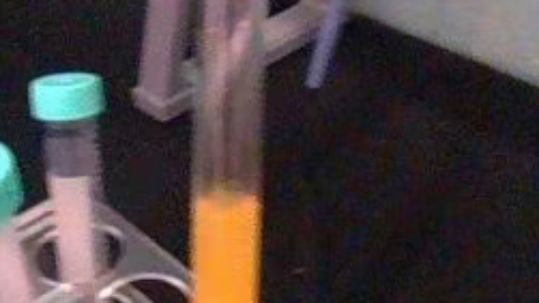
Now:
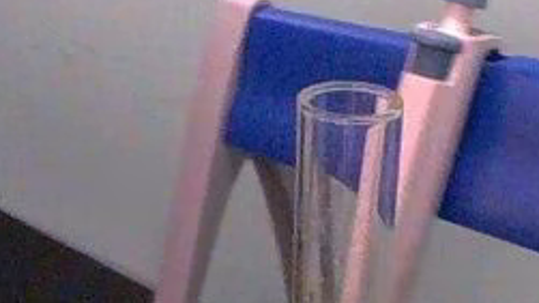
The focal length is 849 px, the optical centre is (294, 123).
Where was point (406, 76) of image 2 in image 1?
out of view
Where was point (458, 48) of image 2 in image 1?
out of view
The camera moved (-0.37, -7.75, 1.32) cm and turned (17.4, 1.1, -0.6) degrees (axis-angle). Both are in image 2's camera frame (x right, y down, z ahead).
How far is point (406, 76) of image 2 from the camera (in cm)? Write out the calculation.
Match in image 1: out of view, so can't triangulate
Depth ≈ 31.1 cm
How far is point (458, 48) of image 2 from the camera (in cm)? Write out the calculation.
Match in image 1: out of view, so can't triangulate
Depth ≈ 30.5 cm
